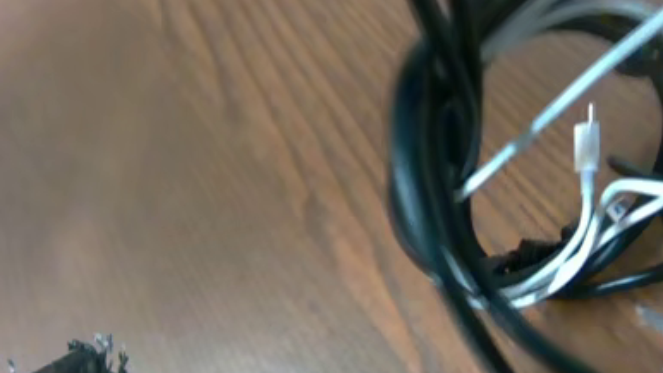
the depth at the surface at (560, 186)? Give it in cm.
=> Approximately 23.7 cm
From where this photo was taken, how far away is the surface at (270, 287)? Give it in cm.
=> Approximately 25.0 cm
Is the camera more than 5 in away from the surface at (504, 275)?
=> Yes
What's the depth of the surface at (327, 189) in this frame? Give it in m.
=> Approximately 0.267 m
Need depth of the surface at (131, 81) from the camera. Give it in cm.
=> Approximately 34.0 cm
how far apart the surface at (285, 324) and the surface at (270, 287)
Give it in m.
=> Approximately 0.019 m
